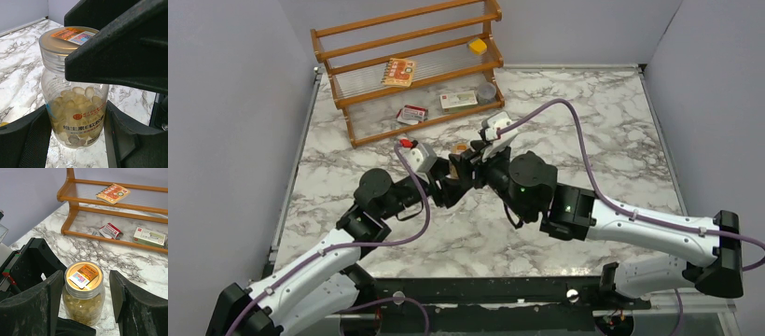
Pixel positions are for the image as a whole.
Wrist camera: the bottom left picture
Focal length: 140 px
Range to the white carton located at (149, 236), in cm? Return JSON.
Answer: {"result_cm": 53.3}
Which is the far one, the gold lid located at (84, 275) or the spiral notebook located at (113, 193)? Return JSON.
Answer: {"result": "spiral notebook"}
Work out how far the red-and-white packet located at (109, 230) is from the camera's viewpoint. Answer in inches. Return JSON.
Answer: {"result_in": 22.3}
